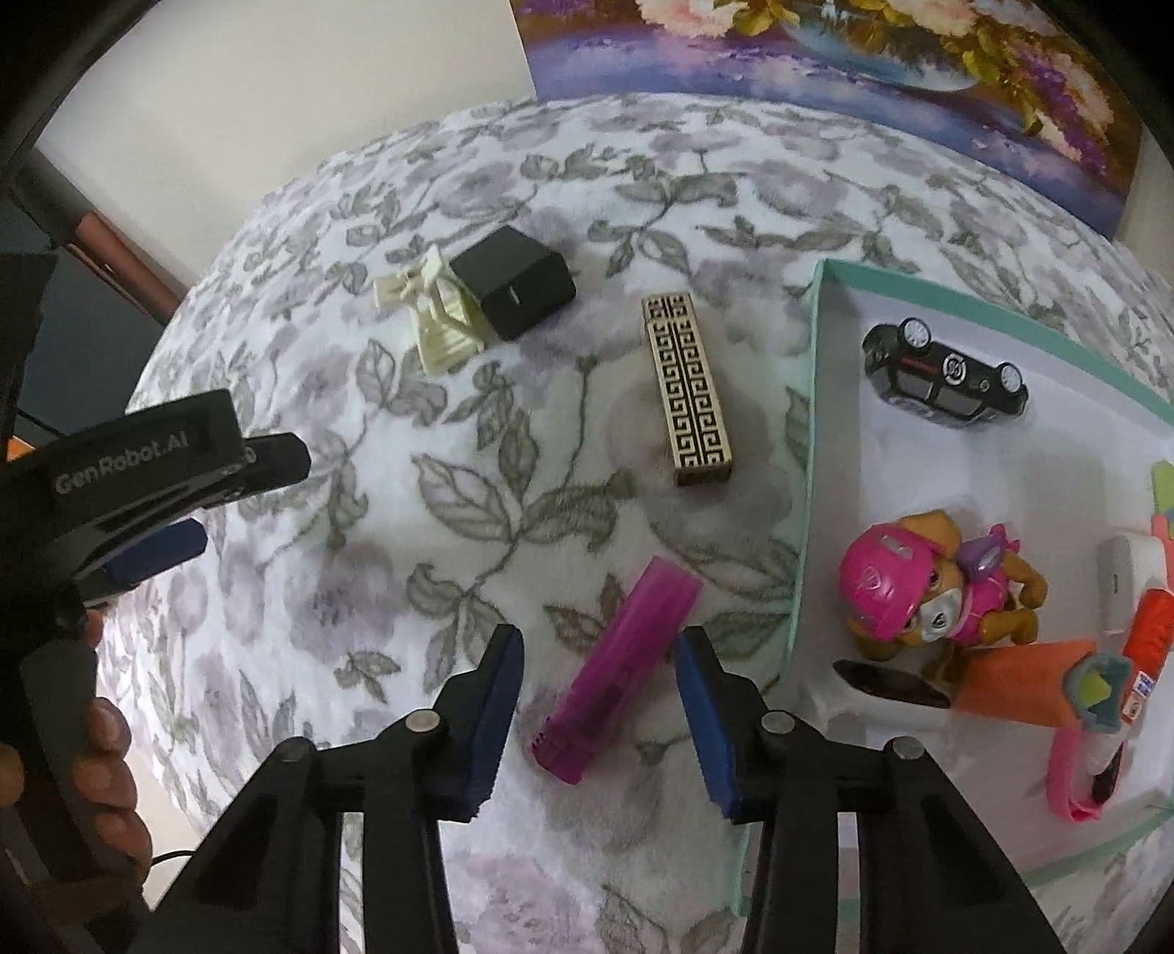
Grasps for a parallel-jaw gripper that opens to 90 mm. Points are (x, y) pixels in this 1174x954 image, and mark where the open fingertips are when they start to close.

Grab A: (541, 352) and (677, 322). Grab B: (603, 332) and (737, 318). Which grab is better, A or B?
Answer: B

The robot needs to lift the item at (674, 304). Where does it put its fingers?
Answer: [[630, 394], [737, 377]]

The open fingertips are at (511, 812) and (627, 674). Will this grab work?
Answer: No

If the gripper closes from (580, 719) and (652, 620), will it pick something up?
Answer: No

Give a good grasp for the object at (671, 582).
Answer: [[561, 784], [667, 550]]

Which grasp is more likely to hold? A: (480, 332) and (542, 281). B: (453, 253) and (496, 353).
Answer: B

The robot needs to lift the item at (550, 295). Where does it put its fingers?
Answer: [[469, 244], [505, 346]]

